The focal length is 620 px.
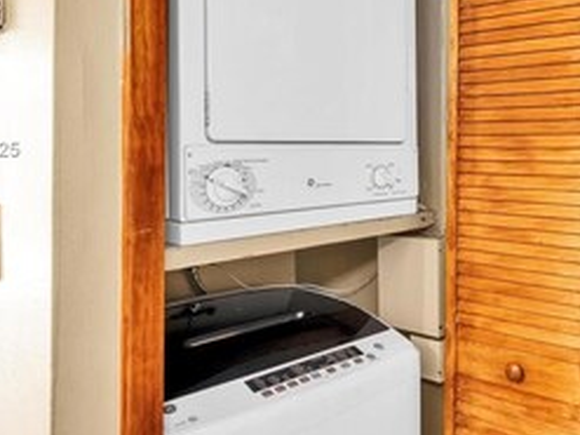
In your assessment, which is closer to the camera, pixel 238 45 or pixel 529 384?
pixel 238 45

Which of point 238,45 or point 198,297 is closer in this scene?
point 238,45

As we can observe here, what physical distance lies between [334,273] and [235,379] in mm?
650

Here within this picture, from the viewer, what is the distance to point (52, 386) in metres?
0.92

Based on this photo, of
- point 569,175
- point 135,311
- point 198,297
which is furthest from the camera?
point 198,297

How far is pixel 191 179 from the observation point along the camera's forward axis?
1.01 meters

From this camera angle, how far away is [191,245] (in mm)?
1041

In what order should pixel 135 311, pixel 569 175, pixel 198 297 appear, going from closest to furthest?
pixel 135 311
pixel 569 175
pixel 198 297

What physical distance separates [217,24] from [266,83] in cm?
13

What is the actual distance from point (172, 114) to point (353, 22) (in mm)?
408

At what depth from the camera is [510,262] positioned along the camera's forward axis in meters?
1.27

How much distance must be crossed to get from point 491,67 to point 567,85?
20 cm

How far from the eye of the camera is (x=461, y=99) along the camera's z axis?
1345mm

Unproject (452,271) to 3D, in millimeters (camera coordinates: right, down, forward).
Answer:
(374, 126, 1397)

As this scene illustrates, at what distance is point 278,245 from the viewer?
1162 millimetres

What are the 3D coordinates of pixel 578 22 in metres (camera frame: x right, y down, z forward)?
(0.56, -0.38, 1.08)

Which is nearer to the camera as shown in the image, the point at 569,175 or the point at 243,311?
the point at 569,175

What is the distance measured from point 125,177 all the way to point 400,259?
79 centimetres

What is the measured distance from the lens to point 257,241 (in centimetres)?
113

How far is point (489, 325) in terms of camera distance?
4.36 feet

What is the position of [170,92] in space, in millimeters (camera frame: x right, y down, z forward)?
(-167, -191, 1000)

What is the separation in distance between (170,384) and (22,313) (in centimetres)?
28

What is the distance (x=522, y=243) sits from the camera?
1235 millimetres
